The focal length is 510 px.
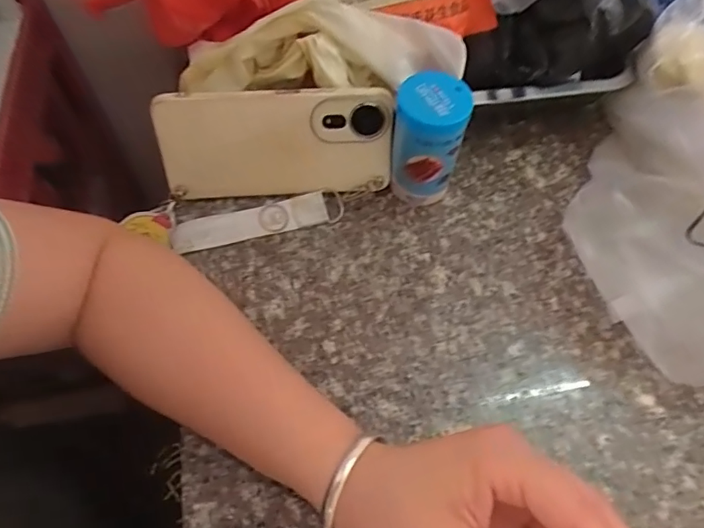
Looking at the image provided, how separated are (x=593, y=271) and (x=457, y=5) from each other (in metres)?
0.212

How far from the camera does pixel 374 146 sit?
373 mm

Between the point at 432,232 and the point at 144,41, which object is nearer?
the point at 432,232

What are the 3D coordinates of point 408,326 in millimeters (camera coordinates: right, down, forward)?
(39, 43, 349)

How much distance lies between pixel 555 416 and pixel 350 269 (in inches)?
6.52

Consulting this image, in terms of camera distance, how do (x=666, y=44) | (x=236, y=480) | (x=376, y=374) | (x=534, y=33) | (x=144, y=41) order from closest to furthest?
1. (x=236, y=480)
2. (x=376, y=374)
3. (x=666, y=44)
4. (x=534, y=33)
5. (x=144, y=41)

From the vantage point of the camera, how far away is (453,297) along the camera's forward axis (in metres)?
0.360

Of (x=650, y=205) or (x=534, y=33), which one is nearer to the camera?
(x=650, y=205)

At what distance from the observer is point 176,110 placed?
0.350 metres

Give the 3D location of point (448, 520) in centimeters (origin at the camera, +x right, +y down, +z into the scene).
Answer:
(3.7, 9.9, 19.8)

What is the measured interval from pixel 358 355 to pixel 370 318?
0.027m

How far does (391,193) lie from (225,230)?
0.130 meters

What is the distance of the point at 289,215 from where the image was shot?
0.385 m

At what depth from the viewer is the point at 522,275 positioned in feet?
1.217

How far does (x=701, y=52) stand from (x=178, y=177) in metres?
0.384

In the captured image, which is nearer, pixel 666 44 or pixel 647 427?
pixel 647 427

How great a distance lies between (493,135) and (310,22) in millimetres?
182

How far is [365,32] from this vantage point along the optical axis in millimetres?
349

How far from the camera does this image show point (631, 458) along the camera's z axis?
0.308m

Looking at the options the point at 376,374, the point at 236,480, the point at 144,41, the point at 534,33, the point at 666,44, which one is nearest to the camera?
the point at 236,480

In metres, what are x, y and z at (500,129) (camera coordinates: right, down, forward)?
(0.128, -0.115, 0.439)

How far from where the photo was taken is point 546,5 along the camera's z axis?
15.51 inches

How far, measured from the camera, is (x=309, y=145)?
0.371m
